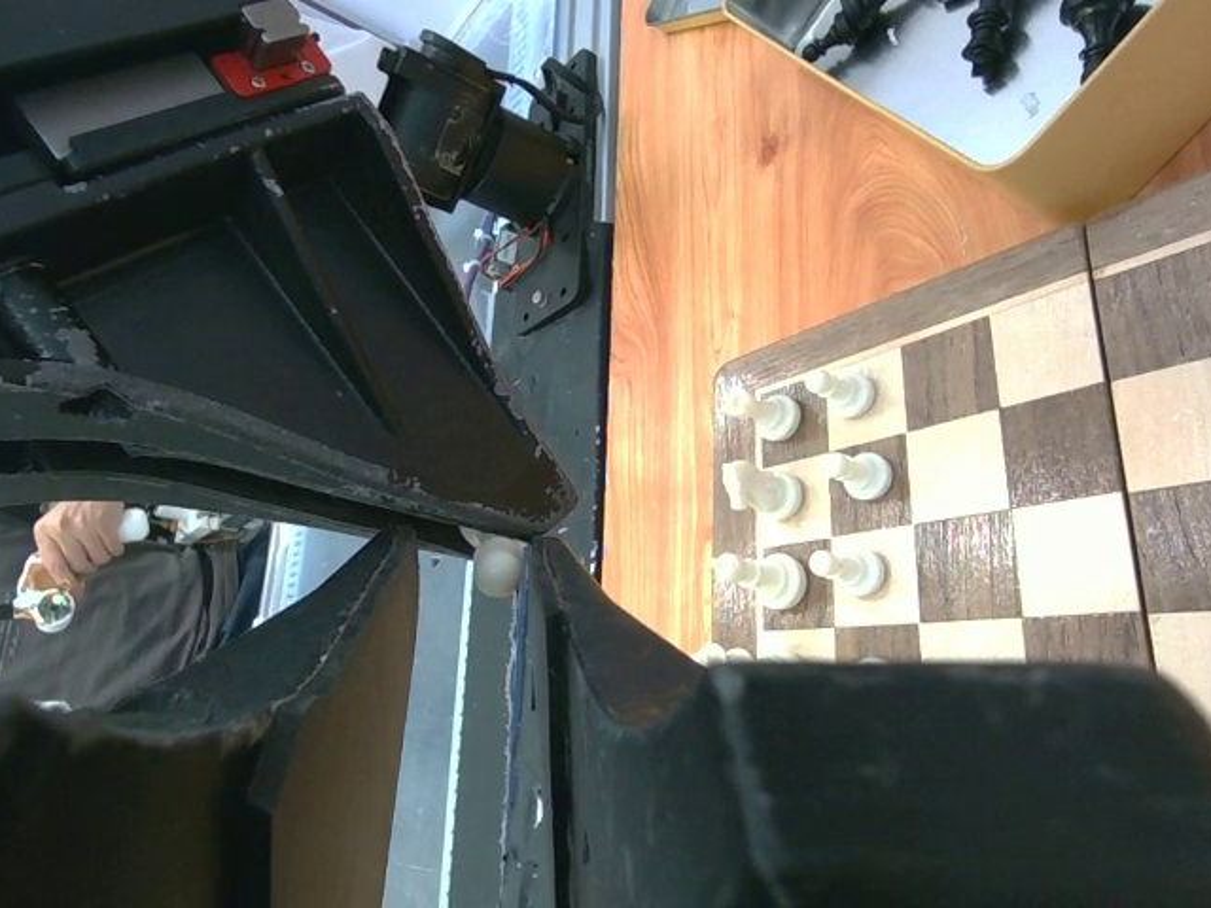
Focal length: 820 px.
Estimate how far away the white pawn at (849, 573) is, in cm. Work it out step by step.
True span: about 2.3 cm
Opposite edges: (812, 572), (883, 575)
Apparent span = sqrt((883 - 812)^2 + (575 - 572)^2) = 71 px
Depth = focal length * true span / apparent span = 820 * 2.3 / 71 = 26.6 cm
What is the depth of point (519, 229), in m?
0.553
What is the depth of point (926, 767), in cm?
3.2
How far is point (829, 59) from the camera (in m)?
0.366
